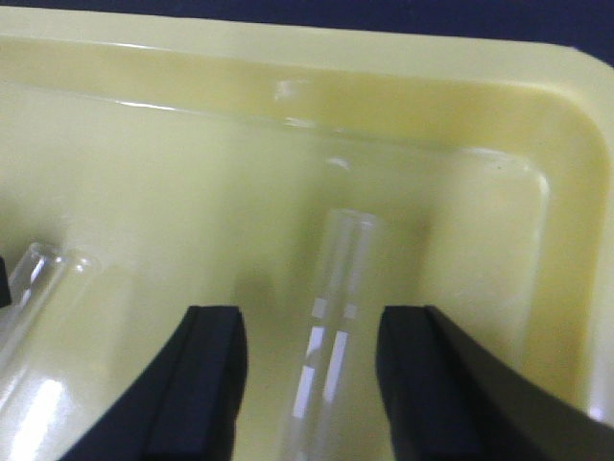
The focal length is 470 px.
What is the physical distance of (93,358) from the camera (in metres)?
0.19

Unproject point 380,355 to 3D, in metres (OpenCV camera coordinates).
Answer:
(0.017, 0.033, 0.112)

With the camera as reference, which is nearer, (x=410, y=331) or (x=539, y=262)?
(x=410, y=331)

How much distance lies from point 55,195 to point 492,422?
206 mm

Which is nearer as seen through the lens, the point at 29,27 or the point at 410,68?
the point at 410,68

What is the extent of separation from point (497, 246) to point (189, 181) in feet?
0.41

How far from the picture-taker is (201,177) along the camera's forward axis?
202mm

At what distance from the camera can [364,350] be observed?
0.16m

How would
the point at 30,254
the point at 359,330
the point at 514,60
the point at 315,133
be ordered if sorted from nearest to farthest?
1. the point at 514,60
2. the point at 359,330
3. the point at 315,133
4. the point at 30,254

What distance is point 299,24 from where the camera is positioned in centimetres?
20.3

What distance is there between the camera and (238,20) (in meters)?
0.21

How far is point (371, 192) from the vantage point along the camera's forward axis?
0.18 meters

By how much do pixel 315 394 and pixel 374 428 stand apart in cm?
2.3

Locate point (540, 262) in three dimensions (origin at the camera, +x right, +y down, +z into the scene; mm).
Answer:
(75, 15, 154)

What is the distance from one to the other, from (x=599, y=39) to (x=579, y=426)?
0.499ft

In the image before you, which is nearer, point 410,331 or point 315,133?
point 410,331

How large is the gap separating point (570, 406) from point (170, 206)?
0.17m

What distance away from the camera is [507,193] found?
0.541 feet

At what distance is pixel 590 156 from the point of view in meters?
0.14

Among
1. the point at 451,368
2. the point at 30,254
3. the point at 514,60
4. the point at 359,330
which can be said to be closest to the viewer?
the point at 451,368

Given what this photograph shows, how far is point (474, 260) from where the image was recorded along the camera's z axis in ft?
0.54

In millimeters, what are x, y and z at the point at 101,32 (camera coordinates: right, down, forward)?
(-82, -74, 192)
